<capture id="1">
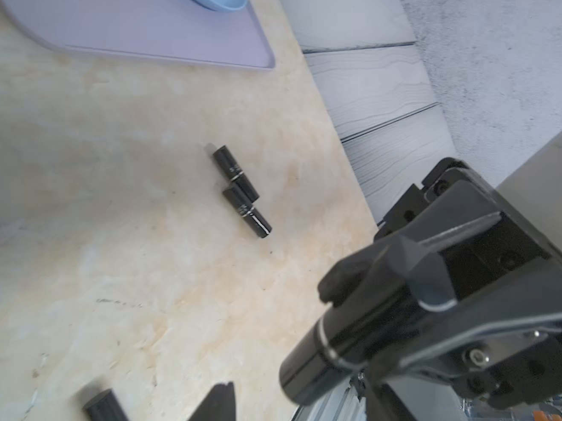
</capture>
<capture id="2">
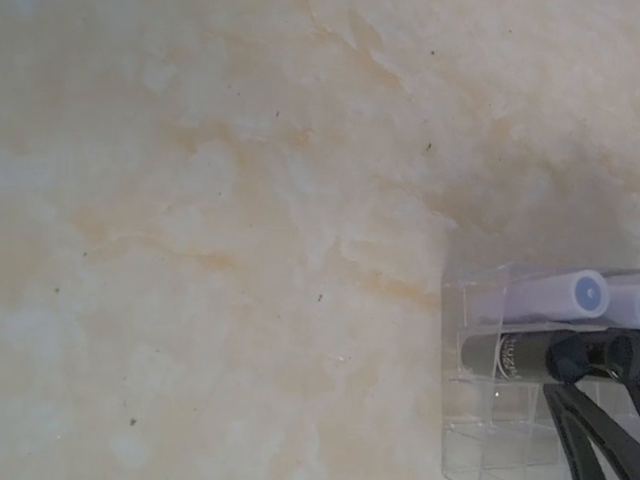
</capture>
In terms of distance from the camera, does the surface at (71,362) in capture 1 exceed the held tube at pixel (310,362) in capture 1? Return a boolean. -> true
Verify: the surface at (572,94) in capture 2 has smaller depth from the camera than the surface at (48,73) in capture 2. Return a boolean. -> false
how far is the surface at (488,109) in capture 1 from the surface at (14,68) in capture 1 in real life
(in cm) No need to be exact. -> 73 centimeters
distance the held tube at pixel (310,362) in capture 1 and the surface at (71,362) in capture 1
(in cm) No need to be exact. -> 20 centimeters
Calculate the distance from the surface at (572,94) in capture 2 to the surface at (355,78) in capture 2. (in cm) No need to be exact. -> 15 centimeters
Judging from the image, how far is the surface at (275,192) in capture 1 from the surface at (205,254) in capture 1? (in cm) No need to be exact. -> 16 centimeters
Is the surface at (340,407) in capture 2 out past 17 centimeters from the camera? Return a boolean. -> true
